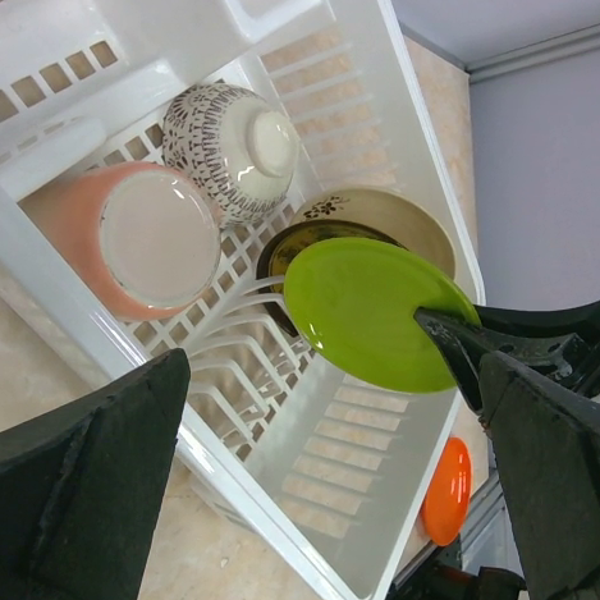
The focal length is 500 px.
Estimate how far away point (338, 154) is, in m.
0.438
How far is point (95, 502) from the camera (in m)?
0.094
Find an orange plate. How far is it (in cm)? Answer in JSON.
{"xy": [445, 504], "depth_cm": 71.9}
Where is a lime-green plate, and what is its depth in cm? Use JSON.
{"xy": [355, 292], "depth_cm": 34.7}
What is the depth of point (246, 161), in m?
0.357
